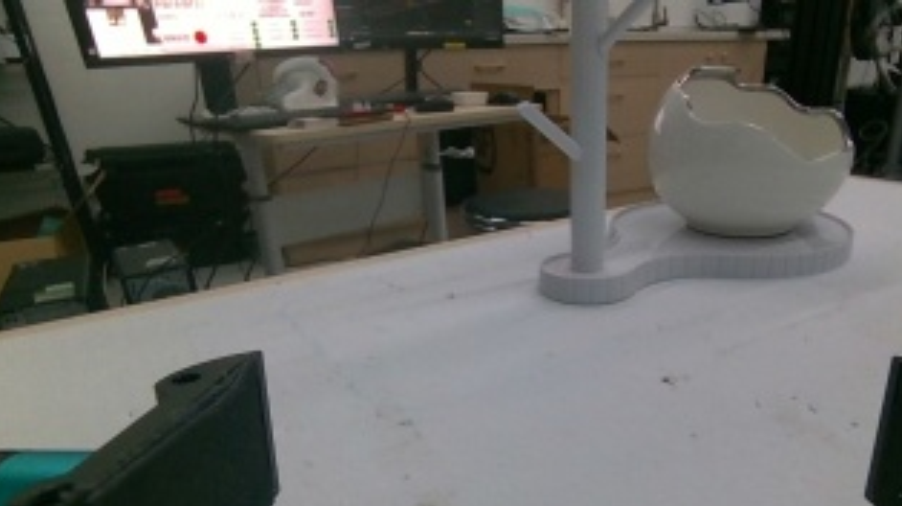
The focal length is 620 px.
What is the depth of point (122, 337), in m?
0.325
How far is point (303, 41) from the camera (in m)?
1.588
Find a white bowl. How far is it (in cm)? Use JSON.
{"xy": [751, 153], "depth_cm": 37.4}
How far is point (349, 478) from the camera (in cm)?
21.1
